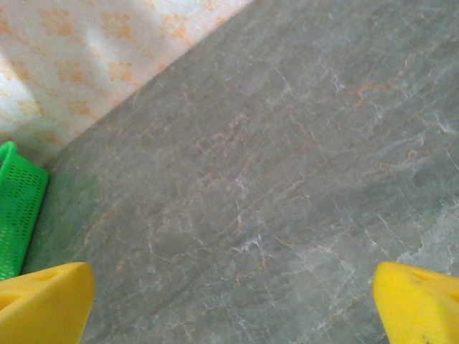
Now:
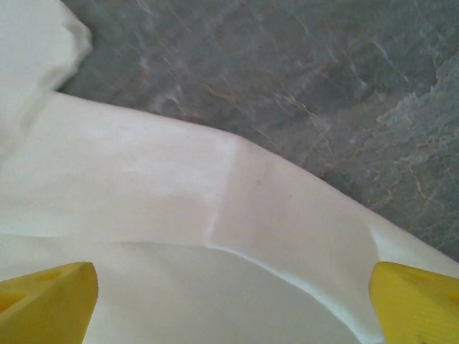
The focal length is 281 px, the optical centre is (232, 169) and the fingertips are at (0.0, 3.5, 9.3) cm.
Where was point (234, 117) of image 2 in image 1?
[293, 258]
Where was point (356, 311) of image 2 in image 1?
out of view
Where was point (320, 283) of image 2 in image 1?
out of view
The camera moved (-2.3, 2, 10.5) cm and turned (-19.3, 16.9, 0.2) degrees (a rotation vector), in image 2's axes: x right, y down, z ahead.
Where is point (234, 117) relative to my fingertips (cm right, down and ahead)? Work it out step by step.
Match in image 1: (293, 258)
Lens distortion: small
Corrected for the turn = (293, 258) rotated by (19.3, -16.9, -0.2) degrees = (208, 159)
Disparity in y = 159 - 117 = 42 px
Pixels from centre = 159 - 169 = -10 px
Depth = (focal length * move down - pixels from centre * move ahead) / disparity = (281 * 2 - (-10) * 10.5) / 42 = (562 - (-105)) / 42 = 667 / 42 = 15.9 cm
Right of the camera = (x - centre x) * depth / focal length = (234 - 232) * 15.9 / 281 = 0.1 cm
Down from the camera = (y - centre y) * depth / focal length = (117 - 169) * 15.9 / 281 = -2.9 cm
Offset = (right, down, depth) - fingertips = (0.1, -2.9, 15.9) - (0.0, 3.5, 9.3) = (0.1, -6.4, 6.6) cm
If I closed now, would that point be between the fingertips? no
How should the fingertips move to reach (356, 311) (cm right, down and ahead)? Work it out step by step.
Match in image 1: out of view, so can't triangulate
Depth by eye ≈ 12.1 cm
Right of the camera = (x - centre x) * depth / focal length = (356 - 232) * 12.1 / 281 = 5.3 cm
Down from the camera = (y - centre y) * depth / focal length = (311 - 169) * 12.1 / 281 = 6.1 cm
Offset = (right, down, depth) - fingertips = (5.3, 6.1, 12.1) - (0.0, 3.5, 9.3) = (5.3, 2.6, 2.8) cm
If I closed now, would that point be between the fingertips? no
